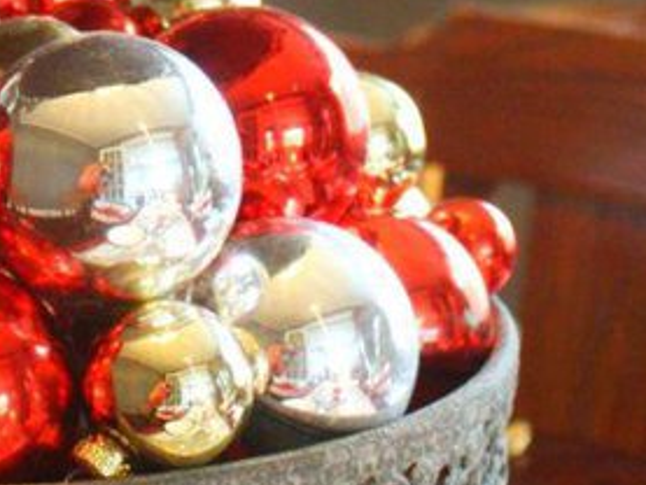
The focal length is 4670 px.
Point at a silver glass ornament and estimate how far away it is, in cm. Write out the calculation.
Location: (320, 322)
Edge pixels: (241, 229), (397, 413)
Span in the image = √((397 - 241)² + (413 - 229)²) = 241 px
Actual span ≈ 6.3 cm
Depth = focal length · actual span / span in the image = 4670 · 6.3 / 241 = 122.1 cm
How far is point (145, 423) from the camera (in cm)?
118.5
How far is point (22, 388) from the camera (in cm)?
118.8
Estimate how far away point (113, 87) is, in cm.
119.7
